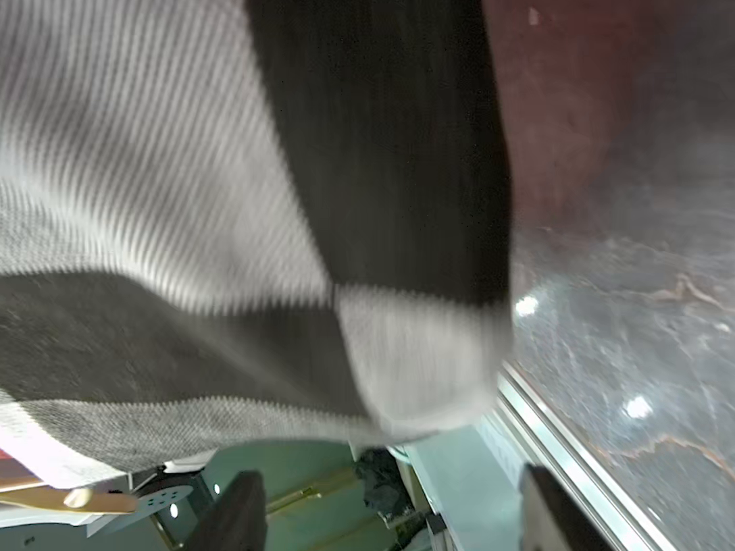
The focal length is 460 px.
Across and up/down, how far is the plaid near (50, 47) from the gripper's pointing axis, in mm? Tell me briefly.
It's 51 mm left and 81 mm up.
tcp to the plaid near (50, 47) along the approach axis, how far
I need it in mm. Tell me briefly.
Roughly 10 mm.
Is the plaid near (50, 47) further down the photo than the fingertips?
No.
